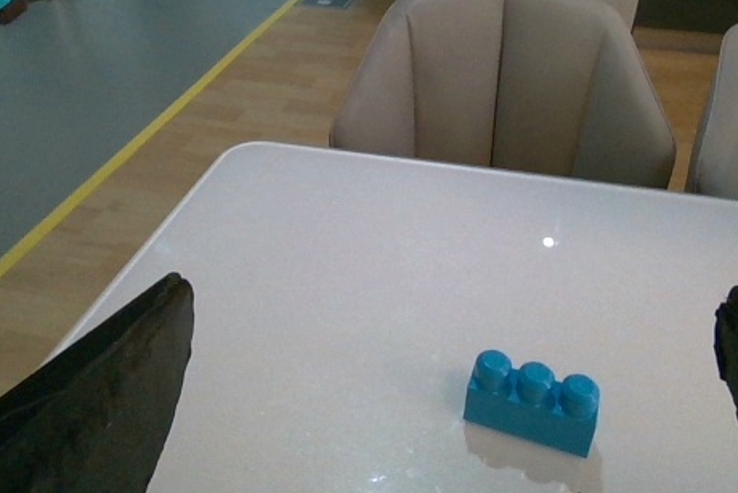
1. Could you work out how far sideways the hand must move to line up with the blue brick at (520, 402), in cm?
The off-center distance of the blue brick at (520, 402) from the gripper centerline is 8.2 centimetres right.
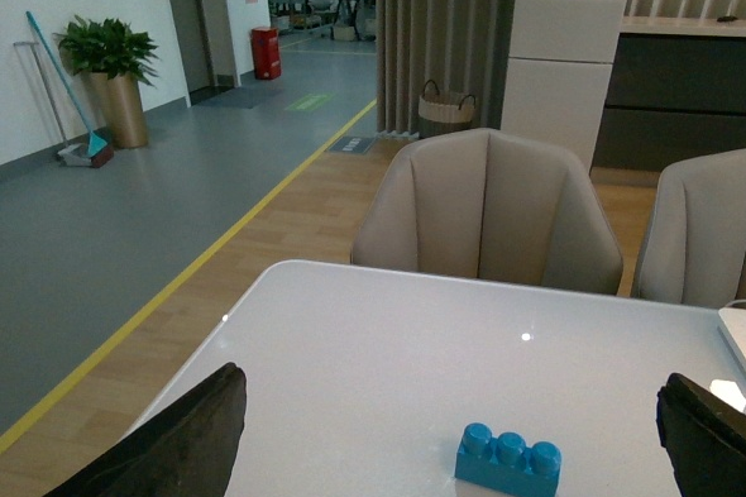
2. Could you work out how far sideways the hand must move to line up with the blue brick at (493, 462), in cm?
The off-center distance of the blue brick at (493, 462) from the gripper centerline is 7.4 centimetres right.
